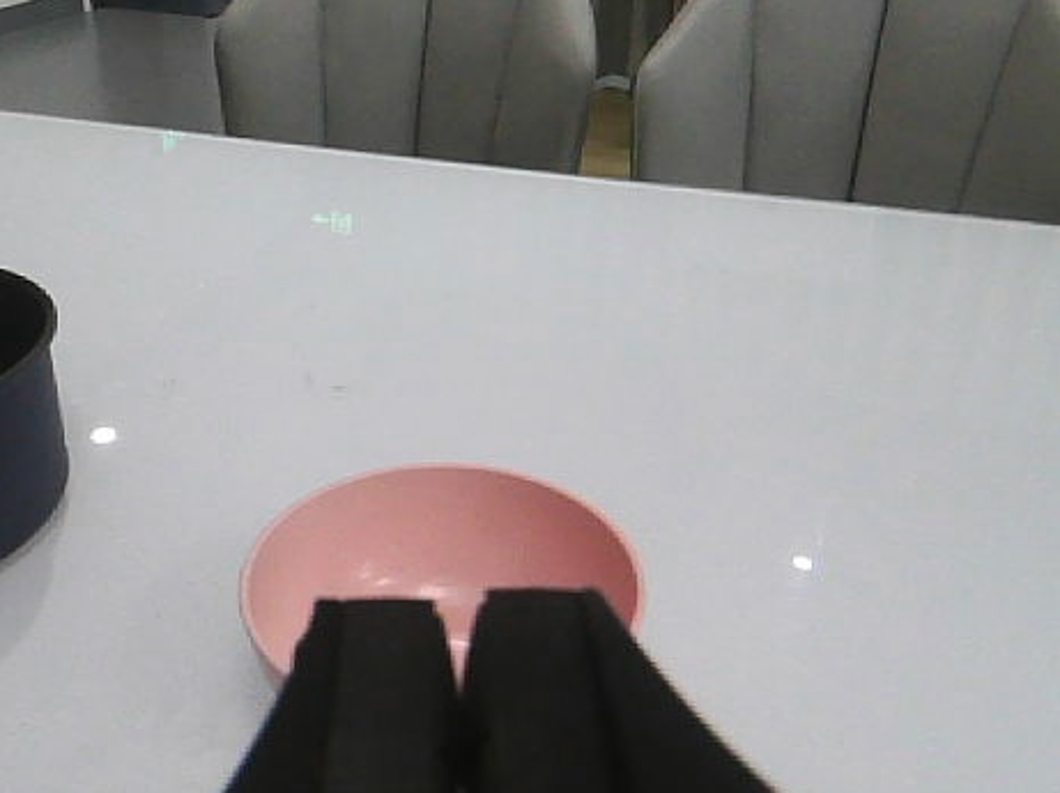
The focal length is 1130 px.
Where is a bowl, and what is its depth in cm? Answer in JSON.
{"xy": [431, 534], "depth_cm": 44.0}
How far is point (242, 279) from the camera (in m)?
0.74
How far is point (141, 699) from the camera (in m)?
0.41
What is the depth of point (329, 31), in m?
1.42
